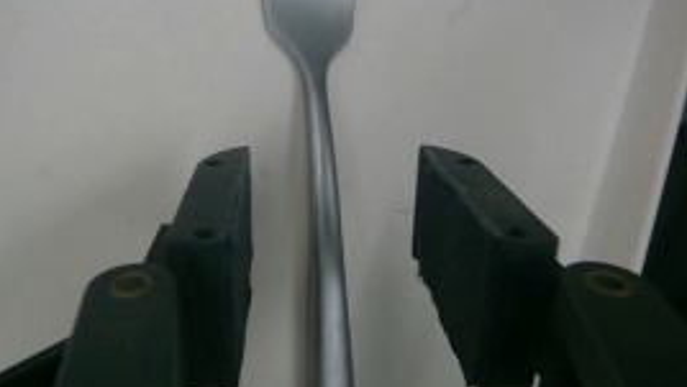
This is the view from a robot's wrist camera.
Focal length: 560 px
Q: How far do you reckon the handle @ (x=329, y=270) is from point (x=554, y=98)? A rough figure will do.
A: 84mm
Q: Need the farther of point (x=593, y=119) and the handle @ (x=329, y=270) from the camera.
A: point (x=593, y=119)
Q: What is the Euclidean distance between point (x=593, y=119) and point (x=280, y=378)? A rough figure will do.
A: 113mm
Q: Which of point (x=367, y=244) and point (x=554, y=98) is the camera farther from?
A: point (x=554, y=98)
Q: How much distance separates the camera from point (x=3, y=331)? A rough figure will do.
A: 103mm
